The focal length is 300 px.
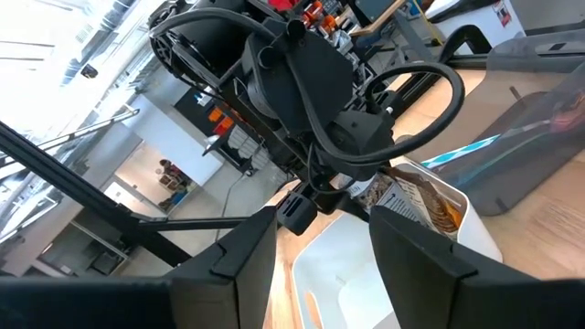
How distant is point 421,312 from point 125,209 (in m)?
0.706

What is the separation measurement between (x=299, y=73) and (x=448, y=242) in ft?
0.477

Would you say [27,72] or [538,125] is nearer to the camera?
[538,125]

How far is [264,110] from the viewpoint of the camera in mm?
208

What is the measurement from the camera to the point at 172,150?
476.9 centimetres

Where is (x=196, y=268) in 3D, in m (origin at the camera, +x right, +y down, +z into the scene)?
(-0.020, 0.021, 0.061)

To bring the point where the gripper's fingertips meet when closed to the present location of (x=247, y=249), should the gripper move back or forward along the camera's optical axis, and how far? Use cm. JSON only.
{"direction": "back", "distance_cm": 3.9}

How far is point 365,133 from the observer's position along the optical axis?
0.783 ft

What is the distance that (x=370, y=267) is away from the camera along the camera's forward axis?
355mm

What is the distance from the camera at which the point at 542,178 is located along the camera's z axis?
0.976ft

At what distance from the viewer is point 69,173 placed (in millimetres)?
603

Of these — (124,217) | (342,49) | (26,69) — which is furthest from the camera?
(26,69)

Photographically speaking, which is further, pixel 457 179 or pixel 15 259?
pixel 15 259

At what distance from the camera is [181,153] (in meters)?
4.795

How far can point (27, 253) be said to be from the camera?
14.878 ft

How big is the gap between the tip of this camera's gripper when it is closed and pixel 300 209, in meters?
0.170

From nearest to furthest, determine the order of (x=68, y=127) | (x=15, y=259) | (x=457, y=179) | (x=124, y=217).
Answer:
(x=457, y=179) < (x=124, y=217) < (x=68, y=127) < (x=15, y=259)

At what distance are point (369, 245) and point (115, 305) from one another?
1.115 ft

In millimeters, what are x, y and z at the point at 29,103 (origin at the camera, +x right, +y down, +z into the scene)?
(-3214, -763, 3551)

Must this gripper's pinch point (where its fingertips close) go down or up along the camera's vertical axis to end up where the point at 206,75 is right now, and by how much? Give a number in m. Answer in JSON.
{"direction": "up", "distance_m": 0.091}

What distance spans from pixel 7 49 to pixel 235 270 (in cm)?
448.0

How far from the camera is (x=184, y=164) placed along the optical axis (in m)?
4.824

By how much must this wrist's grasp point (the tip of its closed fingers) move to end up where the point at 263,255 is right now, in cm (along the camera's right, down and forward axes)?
(-1.9, 0.6, -2.8)

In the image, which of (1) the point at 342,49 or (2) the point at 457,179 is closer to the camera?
(2) the point at 457,179

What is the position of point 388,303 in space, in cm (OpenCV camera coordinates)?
(10.7, 15.4, 32.9)

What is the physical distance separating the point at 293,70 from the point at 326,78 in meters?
0.023

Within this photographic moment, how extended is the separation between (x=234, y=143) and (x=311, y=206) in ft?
8.400
